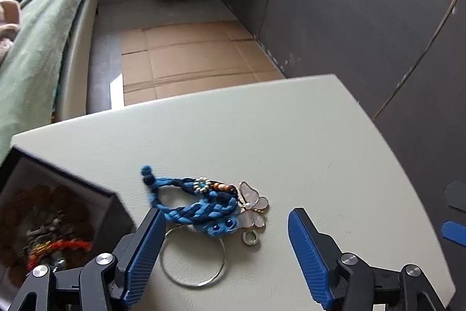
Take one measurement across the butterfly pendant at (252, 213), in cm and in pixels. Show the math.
Actual size ~ 3.2 cm
Endpoints: (251, 227), (254, 189)
Size in the image = sqrt((254 - 251)**2 + (227 - 189)**2) = 38 px
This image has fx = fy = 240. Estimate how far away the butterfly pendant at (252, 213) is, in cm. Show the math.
Distance from the camera = focal length * actual size / size in the image = 240 * 3.2 / 38 = 20.2 cm
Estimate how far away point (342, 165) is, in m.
0.231
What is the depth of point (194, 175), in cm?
20.4
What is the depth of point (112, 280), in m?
0.066
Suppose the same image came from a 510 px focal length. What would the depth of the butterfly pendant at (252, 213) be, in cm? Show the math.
Distance from the camera = focal length * actual size / size in the image = 510 * 3.2 / 38 = 42.9 cm
